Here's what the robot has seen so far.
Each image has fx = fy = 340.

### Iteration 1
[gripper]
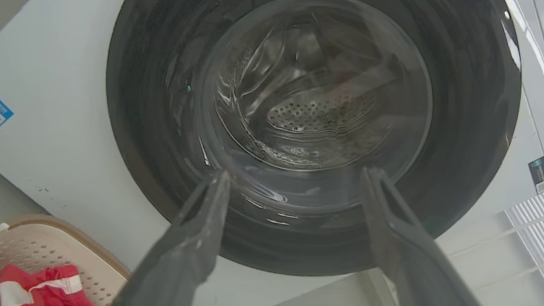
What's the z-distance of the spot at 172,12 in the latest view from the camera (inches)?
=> 14.6 in from the camera.

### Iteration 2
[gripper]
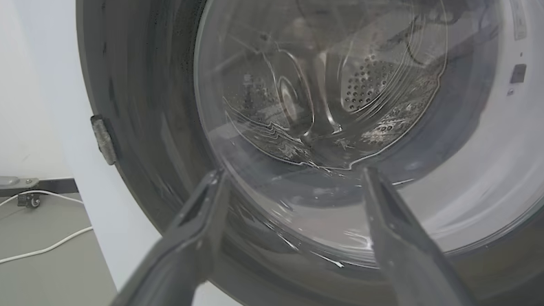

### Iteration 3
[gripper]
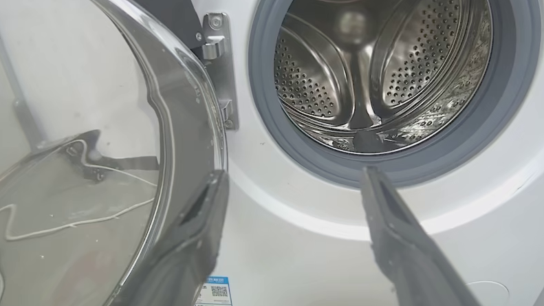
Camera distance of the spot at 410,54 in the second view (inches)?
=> Roughly 14.7 in from the viewpoint.
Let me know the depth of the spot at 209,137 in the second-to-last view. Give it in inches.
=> Its depth is about 14.8 in.
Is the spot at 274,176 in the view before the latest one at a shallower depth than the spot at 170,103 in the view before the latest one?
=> Nope
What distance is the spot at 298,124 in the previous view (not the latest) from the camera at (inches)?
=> Depth: 16.4 in.
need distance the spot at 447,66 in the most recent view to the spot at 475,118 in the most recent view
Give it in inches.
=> roughly 10.8 in
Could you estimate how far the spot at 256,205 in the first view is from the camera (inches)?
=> Somewhere near 19.9 in.
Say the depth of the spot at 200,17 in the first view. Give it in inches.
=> Estimated at 15.0 in.
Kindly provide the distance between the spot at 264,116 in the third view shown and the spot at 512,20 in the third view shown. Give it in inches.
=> Looks like 12.3 in.
